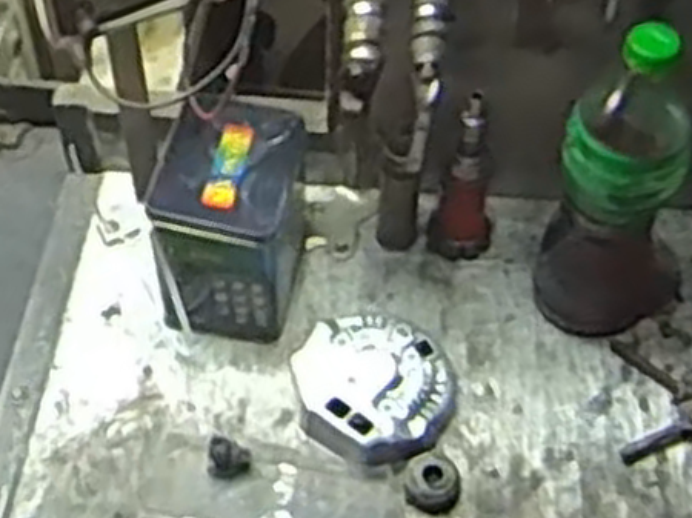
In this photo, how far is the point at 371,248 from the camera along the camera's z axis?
0.985 meters

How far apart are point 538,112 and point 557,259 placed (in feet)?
0.358

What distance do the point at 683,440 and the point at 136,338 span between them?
1.330ft

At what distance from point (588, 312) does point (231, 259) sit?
274mm

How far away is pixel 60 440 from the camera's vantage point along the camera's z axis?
0.875 meters

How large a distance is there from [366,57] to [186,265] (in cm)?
26.3

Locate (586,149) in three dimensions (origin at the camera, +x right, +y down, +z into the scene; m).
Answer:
(0.155, -0.071, 0.790)

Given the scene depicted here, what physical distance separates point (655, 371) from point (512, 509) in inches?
6.24

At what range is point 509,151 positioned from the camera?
0.937m

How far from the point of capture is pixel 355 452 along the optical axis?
84.0cm

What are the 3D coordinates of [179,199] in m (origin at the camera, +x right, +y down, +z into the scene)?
(-0.114, -0.041, 0.823)

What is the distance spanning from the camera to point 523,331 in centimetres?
93.9

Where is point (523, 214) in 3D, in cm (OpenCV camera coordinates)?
(14.7, -3.8, 101.5)

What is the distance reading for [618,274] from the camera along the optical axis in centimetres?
92.7

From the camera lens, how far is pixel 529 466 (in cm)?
86.7

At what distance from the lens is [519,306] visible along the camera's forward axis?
3.129ft

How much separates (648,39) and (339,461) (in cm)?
35.3

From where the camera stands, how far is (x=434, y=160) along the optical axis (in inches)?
37.20
